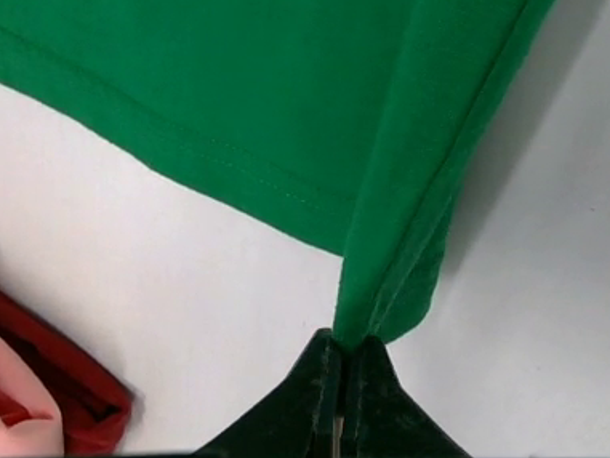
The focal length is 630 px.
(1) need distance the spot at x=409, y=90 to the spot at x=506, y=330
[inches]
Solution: Approximately 3.1 in
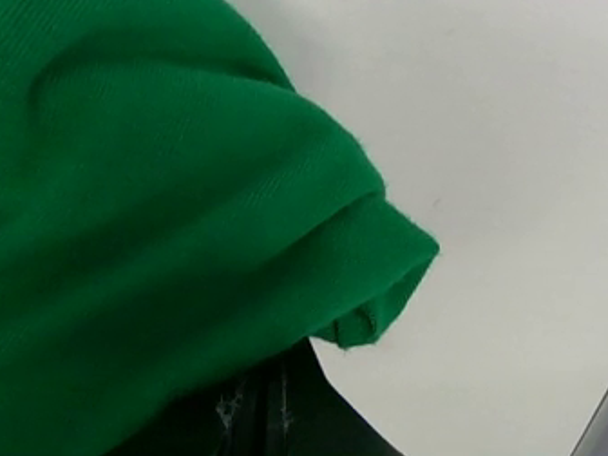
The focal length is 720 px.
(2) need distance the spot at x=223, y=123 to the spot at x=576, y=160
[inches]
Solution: Approximately 4.5 in
